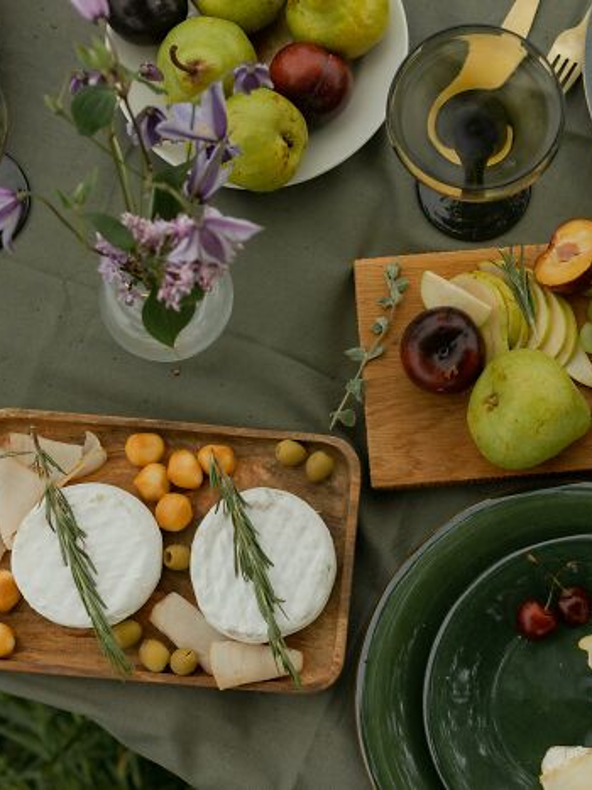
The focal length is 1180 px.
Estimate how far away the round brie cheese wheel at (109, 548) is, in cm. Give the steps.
Endpoints: (10, 555), (162, 555)
True size ≈ 14.0 cm
Apparent size = 162 − 10 = 152 px
Depth = focal length × true size / apparent size = 1180 × 14.0 / 152 = 108.7 cm
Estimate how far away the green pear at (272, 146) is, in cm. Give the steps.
Endpoints: (267, 88), (267, 192)
True size ≈ 9.2 cm
Apparent size = 192 − 88 = 104 px
Depth = focal length × true size / apparent size = 1180 × 9.2 / 104 = 104.4 cm
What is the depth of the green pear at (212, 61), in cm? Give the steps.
Endpoints: (155, 58), (257, 58)
True size ≈ 9.0 cm
Apparent size = 257 − 155 = 102 px
Depth = focal length × true size / apparent size = 1180 × 9.0 / 102 = 104.1 cm
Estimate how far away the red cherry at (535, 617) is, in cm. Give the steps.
Endpoints: (517, 620), (558, 620)
True size ≈ 3.8 cm
Apparent size = 558 − 517 = 41 px
Depth = focal length × true size / apparent size = 1180 × 3.8 / 41 = 109.4 cm
